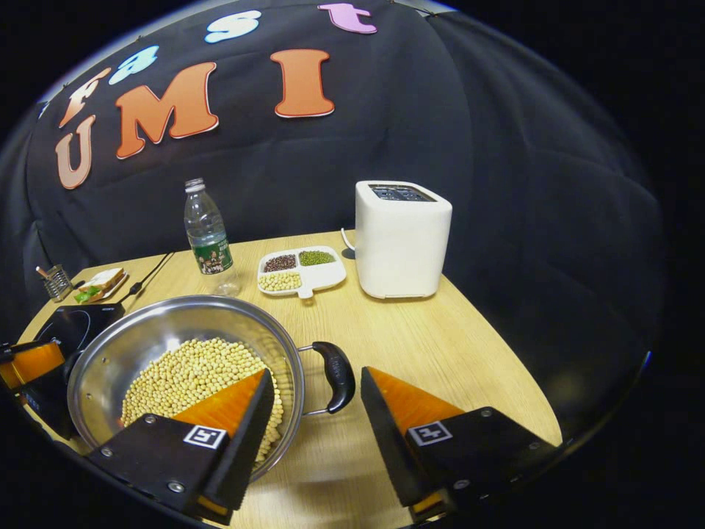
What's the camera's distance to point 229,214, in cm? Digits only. 55.3
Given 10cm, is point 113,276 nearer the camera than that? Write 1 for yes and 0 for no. 0
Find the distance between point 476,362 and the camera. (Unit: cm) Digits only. 22.4
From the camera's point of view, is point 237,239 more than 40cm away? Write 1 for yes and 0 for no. 1
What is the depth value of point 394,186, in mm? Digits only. 386
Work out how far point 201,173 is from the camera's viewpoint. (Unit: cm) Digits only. 47.3
